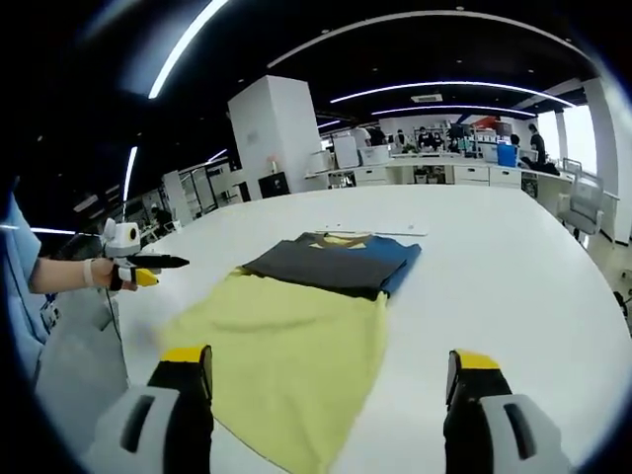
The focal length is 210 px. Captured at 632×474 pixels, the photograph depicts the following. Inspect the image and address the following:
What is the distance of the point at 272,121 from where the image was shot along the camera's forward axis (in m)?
2.335

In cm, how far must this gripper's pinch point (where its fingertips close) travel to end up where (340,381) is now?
8.1

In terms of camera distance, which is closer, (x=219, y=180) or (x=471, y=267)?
(x=471, y=267)

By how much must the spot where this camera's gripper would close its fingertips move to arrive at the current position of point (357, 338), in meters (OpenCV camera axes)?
(0.024, 0.040, 0.089)

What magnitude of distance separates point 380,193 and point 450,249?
22.30 inches

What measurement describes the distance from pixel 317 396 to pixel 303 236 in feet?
1.343

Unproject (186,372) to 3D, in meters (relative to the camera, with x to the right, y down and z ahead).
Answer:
(-0.060, 0.052, 0.064)

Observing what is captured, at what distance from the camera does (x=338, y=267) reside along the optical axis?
0.356 meters

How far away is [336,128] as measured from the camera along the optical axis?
5.331m

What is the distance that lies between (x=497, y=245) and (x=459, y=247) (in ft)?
0.286

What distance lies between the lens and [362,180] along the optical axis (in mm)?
2250

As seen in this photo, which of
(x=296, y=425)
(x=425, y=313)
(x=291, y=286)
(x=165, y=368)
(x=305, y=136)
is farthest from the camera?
(x=305, y=136)

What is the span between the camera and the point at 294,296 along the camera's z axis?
12.37 inches

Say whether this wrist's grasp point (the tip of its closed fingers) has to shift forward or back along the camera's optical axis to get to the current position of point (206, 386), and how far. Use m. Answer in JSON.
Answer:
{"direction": "back", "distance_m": 0.060}

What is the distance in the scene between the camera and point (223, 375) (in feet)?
0.632

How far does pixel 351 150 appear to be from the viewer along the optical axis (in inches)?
85.62

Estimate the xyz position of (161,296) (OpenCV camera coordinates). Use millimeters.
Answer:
(-419, 114, 400)

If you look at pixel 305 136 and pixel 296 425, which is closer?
pixel 296 425

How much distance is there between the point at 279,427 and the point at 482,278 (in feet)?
1.045

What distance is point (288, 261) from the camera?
414 mm

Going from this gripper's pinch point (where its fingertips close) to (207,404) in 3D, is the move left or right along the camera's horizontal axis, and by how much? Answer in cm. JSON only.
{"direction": "left", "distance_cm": 6.0}

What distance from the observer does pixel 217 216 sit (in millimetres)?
1287

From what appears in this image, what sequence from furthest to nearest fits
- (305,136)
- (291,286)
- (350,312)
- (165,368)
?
(305,136)
(291,286)
(350,312)
(165,368)

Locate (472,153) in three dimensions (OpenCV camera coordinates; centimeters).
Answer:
(346.6, -233.3, 363.5)

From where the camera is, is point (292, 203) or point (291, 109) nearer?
point (292, 203)

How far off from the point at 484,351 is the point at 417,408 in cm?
9.4

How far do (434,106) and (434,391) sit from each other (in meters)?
6.562
